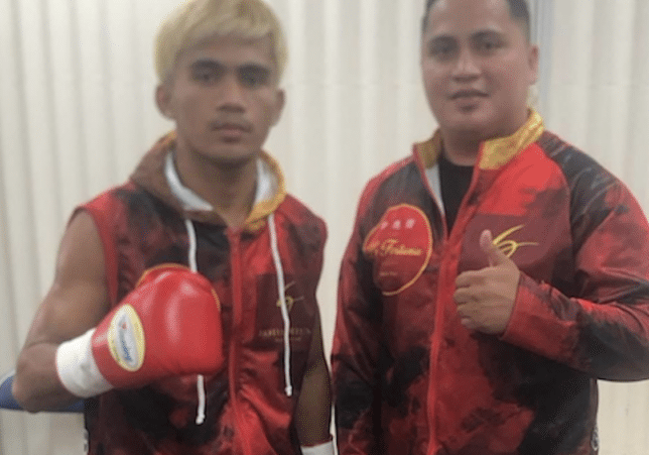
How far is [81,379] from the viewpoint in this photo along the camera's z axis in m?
0.96

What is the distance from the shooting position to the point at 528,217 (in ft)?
3.57

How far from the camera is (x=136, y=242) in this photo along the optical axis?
3.37 feet

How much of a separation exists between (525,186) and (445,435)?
39cm

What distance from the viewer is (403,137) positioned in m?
1.94

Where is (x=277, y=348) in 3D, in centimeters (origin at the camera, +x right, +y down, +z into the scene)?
(-7, 17, 110)

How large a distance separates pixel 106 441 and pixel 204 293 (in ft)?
0.93

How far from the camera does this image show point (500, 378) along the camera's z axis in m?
1.10

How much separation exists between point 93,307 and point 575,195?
0.69 meters

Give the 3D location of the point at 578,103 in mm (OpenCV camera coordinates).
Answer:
(677, -330, 2011)

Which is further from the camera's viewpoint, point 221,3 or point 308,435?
point 308,435

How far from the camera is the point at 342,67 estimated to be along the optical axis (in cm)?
187

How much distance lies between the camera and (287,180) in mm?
1816

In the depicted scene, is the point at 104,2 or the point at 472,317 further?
the point at 104,2

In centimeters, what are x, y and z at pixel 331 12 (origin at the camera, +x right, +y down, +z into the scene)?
(2, -49, 179)

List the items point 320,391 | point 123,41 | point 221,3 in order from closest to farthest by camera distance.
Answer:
point 221,3 → point 320,391 → point 123,41

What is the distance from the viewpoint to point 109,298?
103 centimetres

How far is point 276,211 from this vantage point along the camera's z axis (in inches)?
43.8

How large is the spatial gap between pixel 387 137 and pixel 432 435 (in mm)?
963

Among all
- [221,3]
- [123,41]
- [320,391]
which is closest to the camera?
[221,3]

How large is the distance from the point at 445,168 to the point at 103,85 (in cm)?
85

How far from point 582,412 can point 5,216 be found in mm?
1459

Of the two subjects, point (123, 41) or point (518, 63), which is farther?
point (123, 41)
